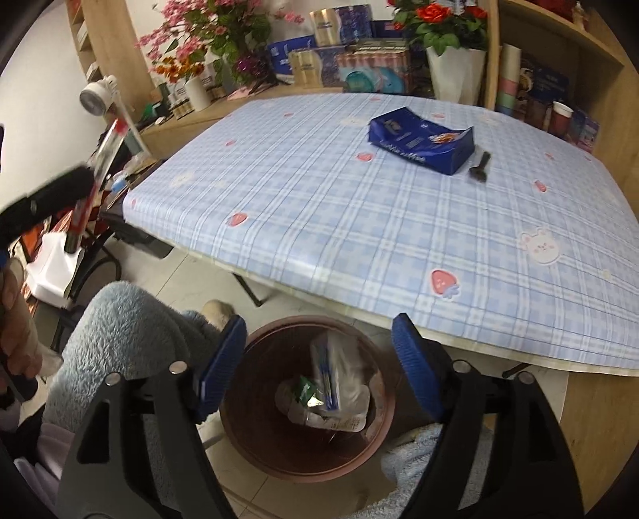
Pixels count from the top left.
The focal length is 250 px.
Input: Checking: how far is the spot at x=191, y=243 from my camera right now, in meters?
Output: 0.330 m from the camera.
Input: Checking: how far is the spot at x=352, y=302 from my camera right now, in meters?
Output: 0.228 m from the camera.
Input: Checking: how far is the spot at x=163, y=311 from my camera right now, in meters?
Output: 0.391 m from the camera.
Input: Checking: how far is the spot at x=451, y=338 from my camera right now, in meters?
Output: 0.193 m from the camera.
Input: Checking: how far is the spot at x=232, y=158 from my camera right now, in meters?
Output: 0.436 m from the camera.
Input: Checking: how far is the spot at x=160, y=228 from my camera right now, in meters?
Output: 0.381 m from the camera.
